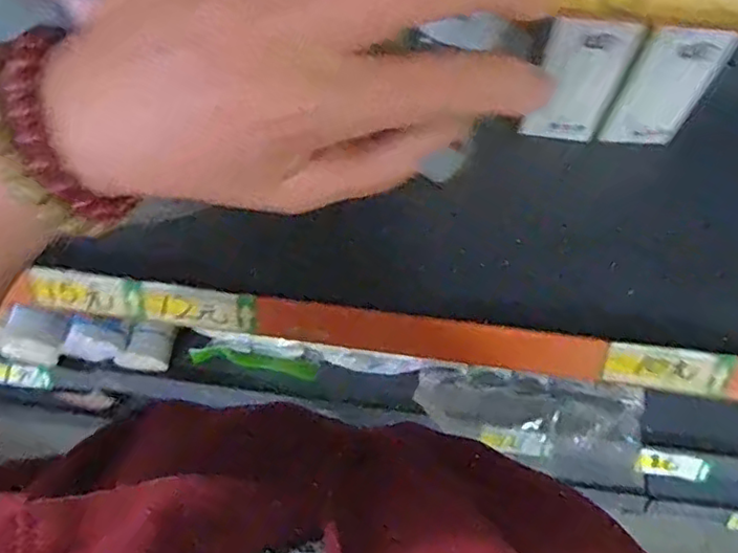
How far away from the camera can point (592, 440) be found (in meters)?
0.854

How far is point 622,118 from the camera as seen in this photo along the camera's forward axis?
569 millimetres

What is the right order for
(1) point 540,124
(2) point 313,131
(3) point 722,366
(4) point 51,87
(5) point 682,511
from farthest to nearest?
(5) point 682,511 → (1) point 540,124 → (3) point 722,366 → (4) point 51,87 → (2) point 313,131

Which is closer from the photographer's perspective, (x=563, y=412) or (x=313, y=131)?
(x=313, y=131)

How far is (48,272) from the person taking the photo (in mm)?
540

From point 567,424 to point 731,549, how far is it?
710 mm

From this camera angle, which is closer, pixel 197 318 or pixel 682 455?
pixel 197 318

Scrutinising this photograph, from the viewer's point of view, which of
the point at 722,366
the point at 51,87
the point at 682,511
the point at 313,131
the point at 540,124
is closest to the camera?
the point at 313,131

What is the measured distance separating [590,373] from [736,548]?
1.028m

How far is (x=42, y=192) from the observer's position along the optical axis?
0.203 metres

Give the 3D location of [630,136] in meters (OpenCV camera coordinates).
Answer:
(0.232, -0.124, 0.594)

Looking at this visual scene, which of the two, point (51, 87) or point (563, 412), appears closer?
point (51, 87)

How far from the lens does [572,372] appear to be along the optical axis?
52.3cm

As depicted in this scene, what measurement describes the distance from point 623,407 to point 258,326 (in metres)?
0.505

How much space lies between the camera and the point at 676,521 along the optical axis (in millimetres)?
1308

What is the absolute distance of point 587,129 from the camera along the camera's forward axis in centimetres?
58.9

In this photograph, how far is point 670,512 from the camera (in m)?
1.298

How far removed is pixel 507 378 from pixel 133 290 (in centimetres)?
47.9

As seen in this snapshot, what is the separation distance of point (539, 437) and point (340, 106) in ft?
2.515

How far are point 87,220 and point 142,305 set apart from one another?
34.8 cm

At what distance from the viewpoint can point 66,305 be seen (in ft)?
1.822

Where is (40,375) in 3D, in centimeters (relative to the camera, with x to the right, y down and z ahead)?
(-46.9, 14.1, 93.5)

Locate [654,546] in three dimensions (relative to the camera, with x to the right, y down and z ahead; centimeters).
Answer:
(56.1, 53.1, 131.6)
